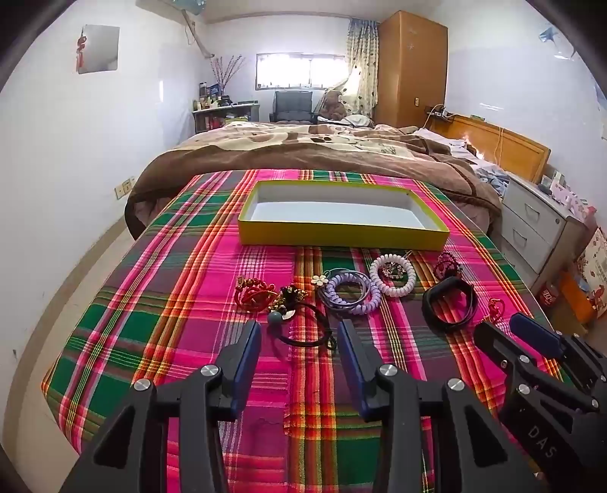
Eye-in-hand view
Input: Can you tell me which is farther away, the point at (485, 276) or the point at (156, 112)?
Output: point at (156, 112)
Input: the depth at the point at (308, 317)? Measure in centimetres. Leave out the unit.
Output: 20.3
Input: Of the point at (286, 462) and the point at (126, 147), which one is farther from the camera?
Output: point at (126, 147)
